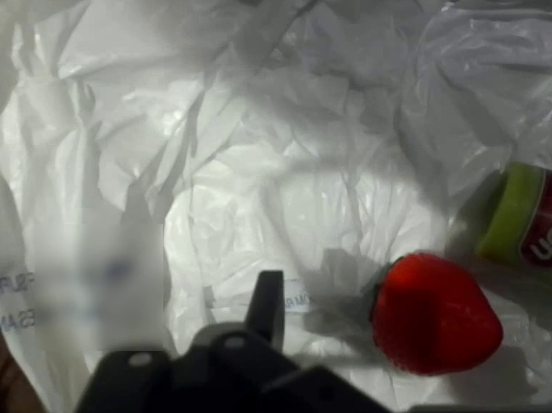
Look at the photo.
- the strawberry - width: 44 millimetres.
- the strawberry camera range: 183 millimetres.
